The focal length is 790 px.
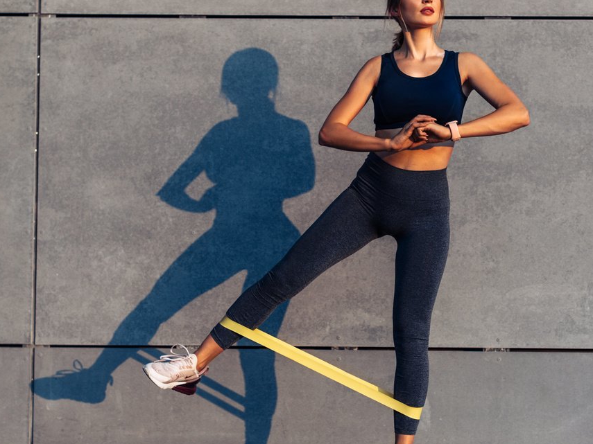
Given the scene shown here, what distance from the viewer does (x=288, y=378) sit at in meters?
3.76

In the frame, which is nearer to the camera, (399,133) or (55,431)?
(399,133)

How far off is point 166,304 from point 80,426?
697 mm

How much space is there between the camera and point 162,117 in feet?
12.6

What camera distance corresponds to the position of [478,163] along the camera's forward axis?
3796 mm

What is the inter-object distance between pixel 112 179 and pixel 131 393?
3.36 feet

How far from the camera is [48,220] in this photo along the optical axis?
3.80 m

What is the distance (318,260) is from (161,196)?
1.08 m

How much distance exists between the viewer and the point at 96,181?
3816mm

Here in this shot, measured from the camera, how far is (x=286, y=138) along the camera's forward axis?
3.82m

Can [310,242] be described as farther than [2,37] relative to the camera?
No

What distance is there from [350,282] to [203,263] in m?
0.71

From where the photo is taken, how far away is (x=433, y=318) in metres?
3.76

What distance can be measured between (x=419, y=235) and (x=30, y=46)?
2.12 m

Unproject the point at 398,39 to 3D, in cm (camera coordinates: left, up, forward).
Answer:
(-42, 74, 326)

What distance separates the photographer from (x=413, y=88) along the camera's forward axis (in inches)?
120

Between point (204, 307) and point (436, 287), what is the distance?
1192 mm

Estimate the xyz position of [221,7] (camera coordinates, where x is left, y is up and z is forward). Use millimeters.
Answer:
(361, 1033, 3845)

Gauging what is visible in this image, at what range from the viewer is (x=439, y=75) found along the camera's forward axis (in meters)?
3.07

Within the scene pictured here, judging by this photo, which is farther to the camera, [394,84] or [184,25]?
[184,25]

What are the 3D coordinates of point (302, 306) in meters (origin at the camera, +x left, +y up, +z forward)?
(-0.03, -0.40, 3.78)
